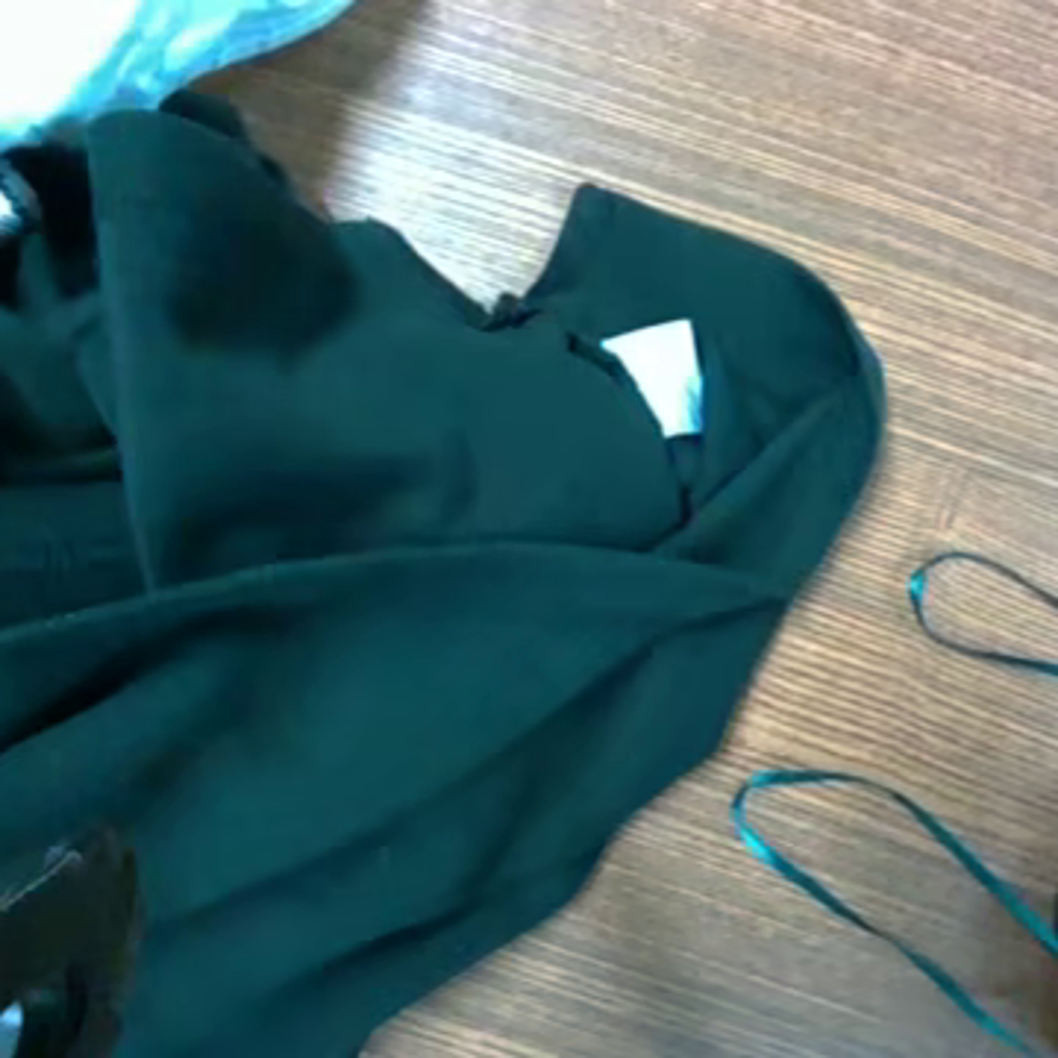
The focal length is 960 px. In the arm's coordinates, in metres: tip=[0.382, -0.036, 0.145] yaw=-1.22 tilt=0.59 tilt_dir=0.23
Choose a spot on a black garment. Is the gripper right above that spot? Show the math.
Black garment: at (257, 592)
Spot straight below the gripper: (556, 746)
Error right in the image: about -0.055 m
Error up in the image: about 0.032 m
Image right, in the arm's axes = (cos(yaw), sin(yaw)) = (cos(-1.22), sin(-1.22)) = (0.344, -0.939)
Image up, in the arm's axes = (-sin(yaw), cos(yaw)) = (0.939, 0.344)
Move = error right * image right + error up * image up = -0.055 * (0.344, -0.939) + 0.032 * (0.939, 0.344) = (0.011, 0.063) m
Target = tip + move = (0.382, -0.036) + (0.011, 0.063) = (0.393, 0.027) m
Length of the move = sqrt(0.011^2 + 0.063^2) = 0.064 m
Lined up (within 0.02 m)? 0.064 >= 0.02, so no
